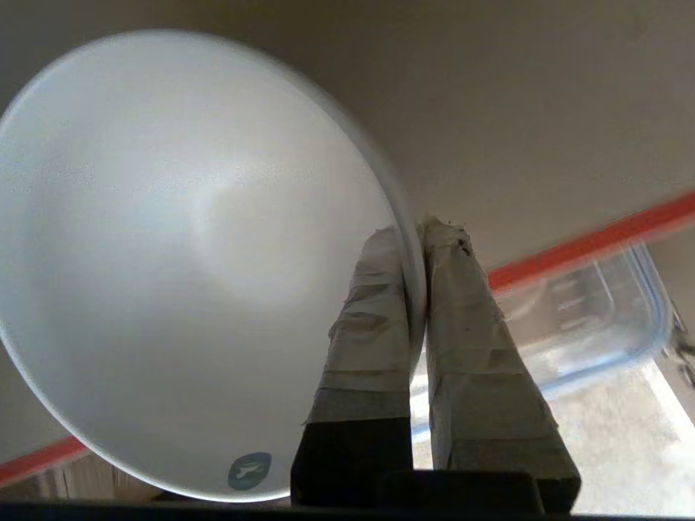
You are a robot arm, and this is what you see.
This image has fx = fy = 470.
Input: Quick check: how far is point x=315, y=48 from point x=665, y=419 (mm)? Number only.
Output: 621
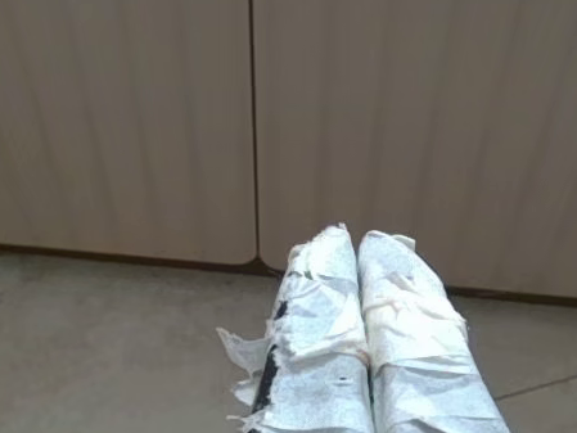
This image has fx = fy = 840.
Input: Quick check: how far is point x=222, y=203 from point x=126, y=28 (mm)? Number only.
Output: 209
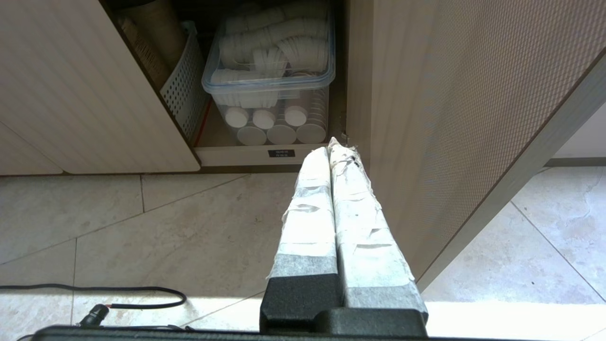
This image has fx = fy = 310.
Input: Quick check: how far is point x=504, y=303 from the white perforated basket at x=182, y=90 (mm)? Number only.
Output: 919
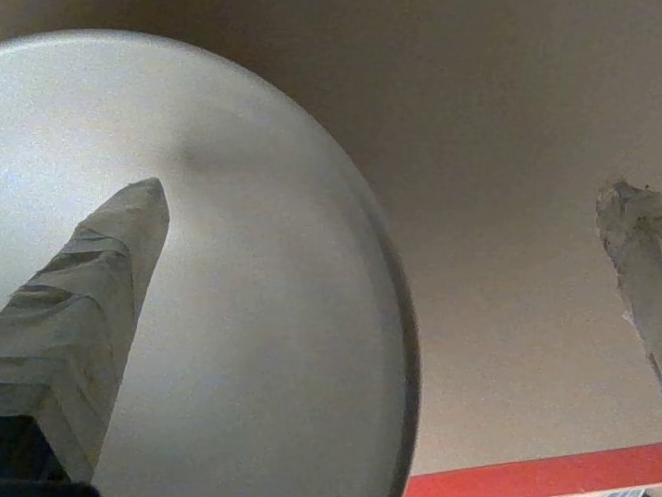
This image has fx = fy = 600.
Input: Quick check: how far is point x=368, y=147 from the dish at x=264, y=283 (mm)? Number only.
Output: 48
